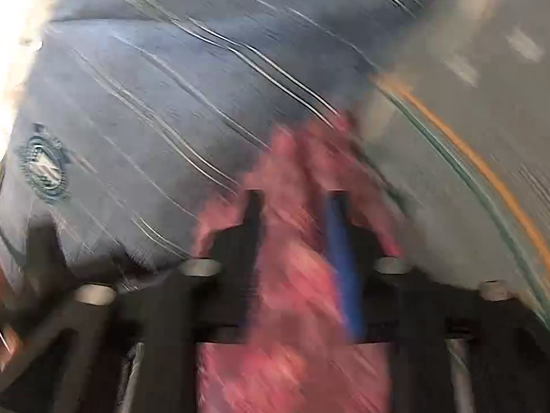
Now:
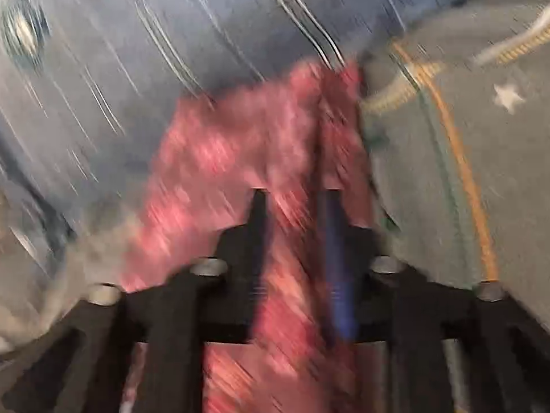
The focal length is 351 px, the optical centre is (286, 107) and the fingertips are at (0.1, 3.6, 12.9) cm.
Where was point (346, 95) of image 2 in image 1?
[343, 137]
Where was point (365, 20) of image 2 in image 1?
[343, 72]
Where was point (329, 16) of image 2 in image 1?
[312, 78]
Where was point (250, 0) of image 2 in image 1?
[245, 86]
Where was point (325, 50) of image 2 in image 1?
[316, 107]
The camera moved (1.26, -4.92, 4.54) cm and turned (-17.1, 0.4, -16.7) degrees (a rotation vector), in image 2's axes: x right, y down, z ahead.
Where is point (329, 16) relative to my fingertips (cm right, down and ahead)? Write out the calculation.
Match in image 1: (312, 78)
Lens distortion: too large to triangulate
Depth by eye ≈ 33.0 cm
Right of the camera ≈ 4.2 cm
Down from the camera ≈ -8.8 cm
Offset = (right, down, depth) − fingertips = (4.2, -8.8, 33.0) − (0.1, 3.6, 12.9) = (4.1, -12.4, 20.1) cm
If I closed now, would that point be between the fingertips? no
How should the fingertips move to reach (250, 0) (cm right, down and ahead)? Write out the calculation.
Match in image 1: (245, 86)
Lens distortion: too large to triangulate
Depth by eye ≈ 34.1 cm
Right of the camera ≈ -3.6 cm
Down from the camera ≈ -10.8 cm
Offset = (right, down, depth) − fingertips = (-3.6, -10.8, 34.1) − (0.1, 3.6, 12.9) = (-3.7, -14.4, 21.2) cm
If I closed now, would that point be between the fingertips? no
